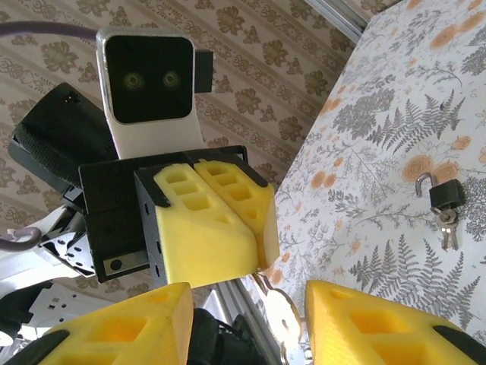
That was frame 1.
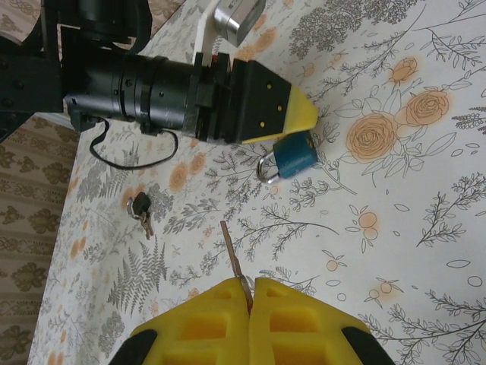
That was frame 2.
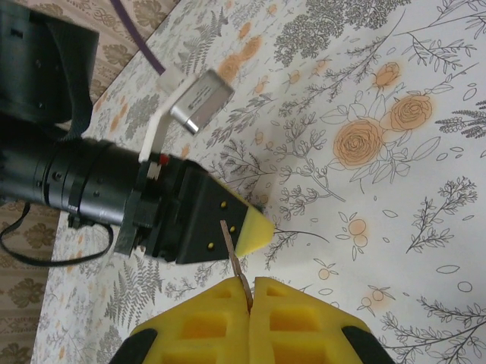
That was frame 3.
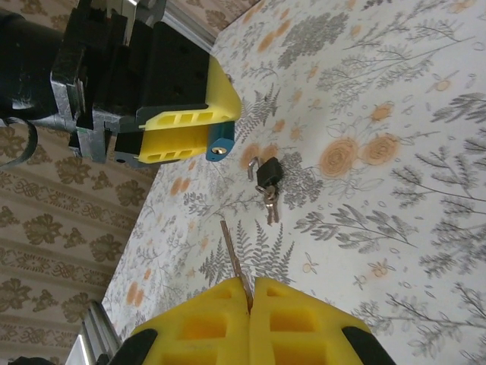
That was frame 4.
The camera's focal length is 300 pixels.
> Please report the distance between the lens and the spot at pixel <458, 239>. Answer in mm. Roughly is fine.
176mm
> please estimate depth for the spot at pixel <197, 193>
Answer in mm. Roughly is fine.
478mm
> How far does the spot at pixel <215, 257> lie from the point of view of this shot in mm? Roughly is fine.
365mm
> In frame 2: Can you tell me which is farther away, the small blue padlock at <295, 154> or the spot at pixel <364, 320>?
the small blue padlock at <295, 154>
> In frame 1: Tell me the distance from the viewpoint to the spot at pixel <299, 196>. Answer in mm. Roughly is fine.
620mm
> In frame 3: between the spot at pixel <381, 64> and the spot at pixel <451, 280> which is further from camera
the spot at pixel <381, 64>
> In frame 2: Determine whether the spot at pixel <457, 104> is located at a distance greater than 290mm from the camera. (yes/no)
no
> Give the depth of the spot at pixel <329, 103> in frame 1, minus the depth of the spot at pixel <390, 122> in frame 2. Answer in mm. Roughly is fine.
480mm
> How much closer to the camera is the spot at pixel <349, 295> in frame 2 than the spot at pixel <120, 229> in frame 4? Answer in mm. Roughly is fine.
516mm
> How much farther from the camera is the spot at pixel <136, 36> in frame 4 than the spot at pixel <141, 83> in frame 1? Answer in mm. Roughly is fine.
22mm
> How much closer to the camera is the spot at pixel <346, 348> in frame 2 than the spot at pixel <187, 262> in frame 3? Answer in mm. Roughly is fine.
129mm
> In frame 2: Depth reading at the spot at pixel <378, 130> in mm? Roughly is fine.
226mm
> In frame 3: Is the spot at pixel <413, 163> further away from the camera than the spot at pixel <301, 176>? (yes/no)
no
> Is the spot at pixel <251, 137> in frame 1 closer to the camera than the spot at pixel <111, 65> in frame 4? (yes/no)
no
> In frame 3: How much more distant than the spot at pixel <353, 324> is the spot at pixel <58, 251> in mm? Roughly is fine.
619mm
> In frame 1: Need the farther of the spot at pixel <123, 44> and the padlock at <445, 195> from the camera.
the padlock at <445, 195>
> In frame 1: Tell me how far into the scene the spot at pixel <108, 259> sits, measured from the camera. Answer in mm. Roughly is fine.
157mm
